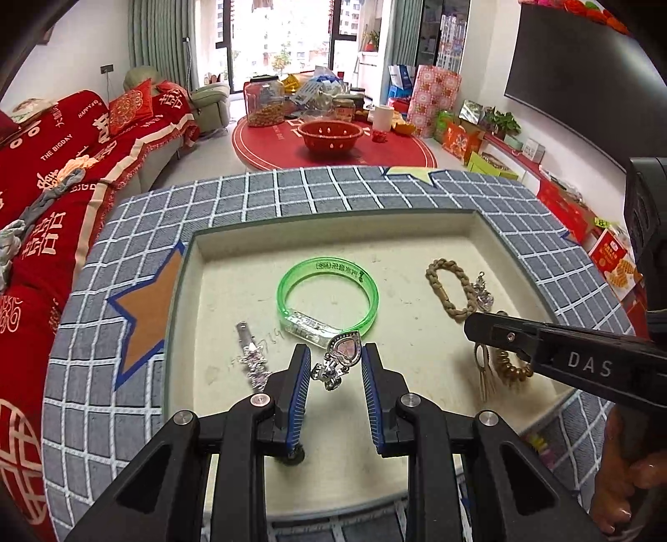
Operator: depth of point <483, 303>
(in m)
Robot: Around 0.200 metres.
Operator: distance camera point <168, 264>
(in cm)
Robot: 21.7 centimetres or so.
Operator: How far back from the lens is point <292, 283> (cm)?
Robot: Roughly 19.9 centimetres from the viewpoint.
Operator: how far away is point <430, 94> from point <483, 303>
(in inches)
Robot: They're about 97.5 inches apart.
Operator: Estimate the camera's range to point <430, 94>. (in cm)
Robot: Somewhere near 176.7 centimetres.
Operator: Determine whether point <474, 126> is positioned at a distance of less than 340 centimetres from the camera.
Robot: yes
